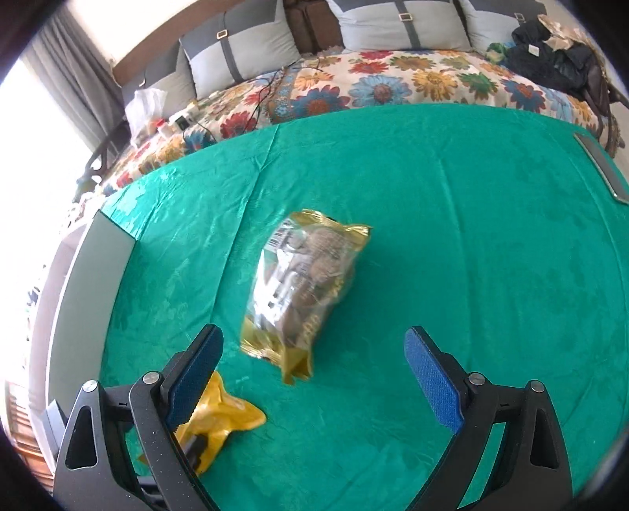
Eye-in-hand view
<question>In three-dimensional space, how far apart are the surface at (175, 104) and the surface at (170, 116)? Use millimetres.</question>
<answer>74 millimetres</answer>
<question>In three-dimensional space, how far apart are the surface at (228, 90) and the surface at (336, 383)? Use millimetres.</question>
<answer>1172 millimetres</answer>
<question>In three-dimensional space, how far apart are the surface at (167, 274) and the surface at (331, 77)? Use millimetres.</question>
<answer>720 millimetres</answer>
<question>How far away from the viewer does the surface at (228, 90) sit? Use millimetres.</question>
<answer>853 millimetres</answer>
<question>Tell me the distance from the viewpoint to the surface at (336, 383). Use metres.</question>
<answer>0.172 metres</answer>
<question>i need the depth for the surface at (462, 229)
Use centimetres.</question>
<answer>19.7 centimetres</answer>
